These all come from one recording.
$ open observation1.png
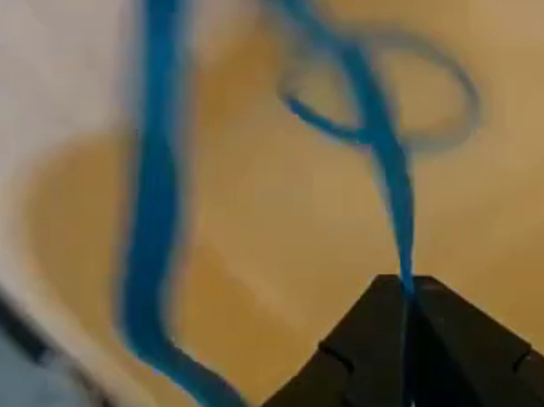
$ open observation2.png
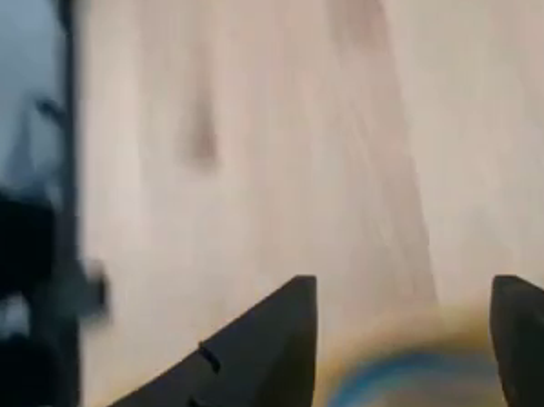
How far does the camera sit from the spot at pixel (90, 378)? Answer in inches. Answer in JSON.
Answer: {"value_in": 11.7}
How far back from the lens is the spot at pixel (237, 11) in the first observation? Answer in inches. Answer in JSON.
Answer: {"value_in": 8.2}
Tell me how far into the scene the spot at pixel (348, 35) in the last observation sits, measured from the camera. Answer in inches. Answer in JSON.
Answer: {"value_in": 10.0}
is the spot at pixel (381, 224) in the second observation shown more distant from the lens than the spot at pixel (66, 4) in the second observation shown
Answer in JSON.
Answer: {"value": false}
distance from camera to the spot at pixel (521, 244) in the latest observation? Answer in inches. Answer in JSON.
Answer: {"value_in": 7.7}
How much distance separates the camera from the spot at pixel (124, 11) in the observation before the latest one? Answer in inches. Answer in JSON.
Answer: {"value_in": 8.6}
